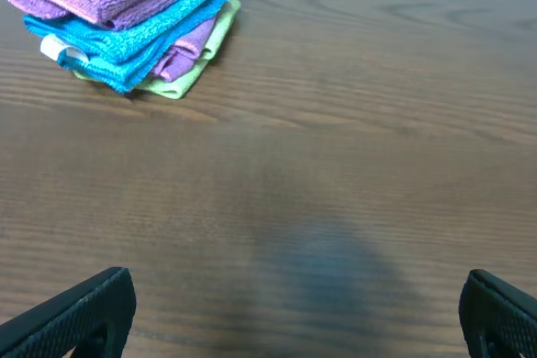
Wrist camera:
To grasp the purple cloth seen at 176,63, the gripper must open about 2.2 centimeters.
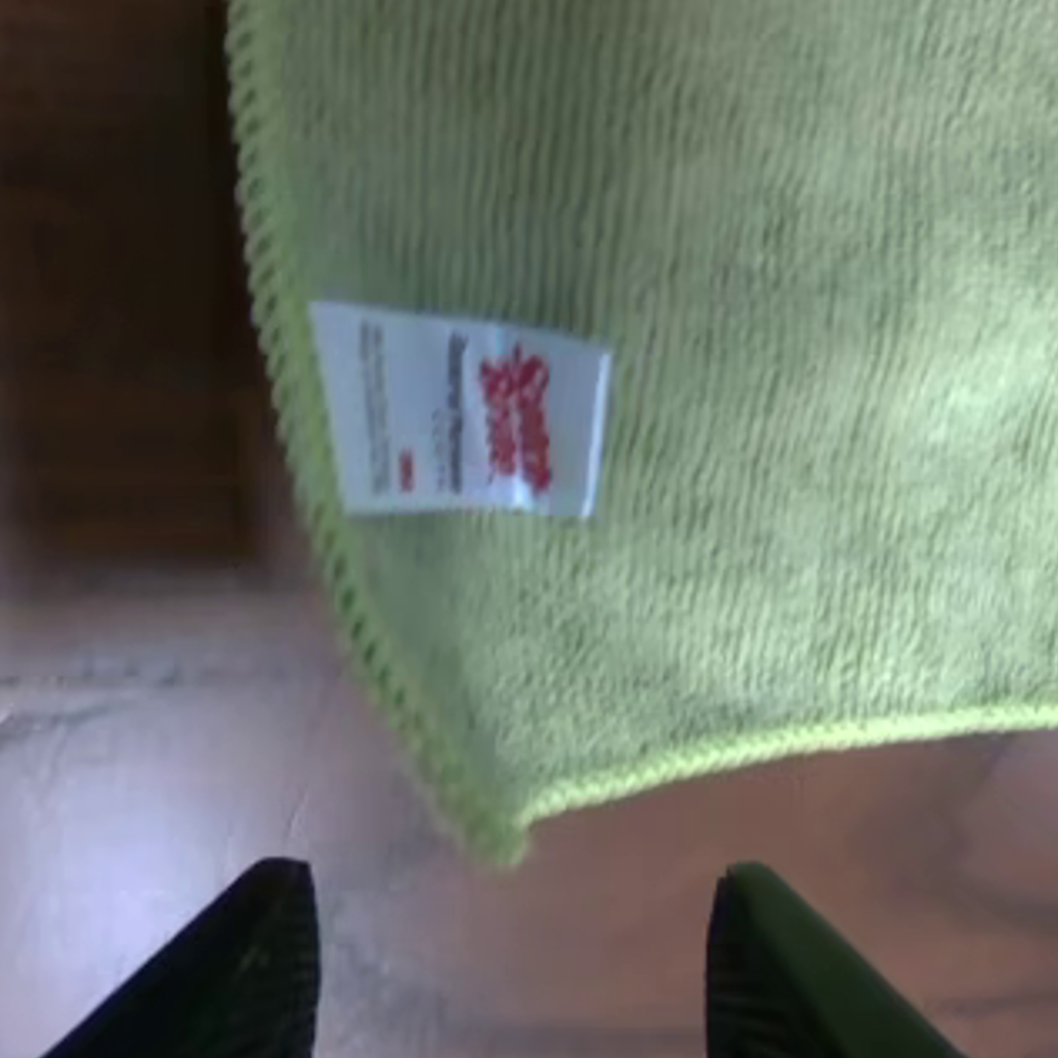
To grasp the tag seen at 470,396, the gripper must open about 2.2 centimeters.
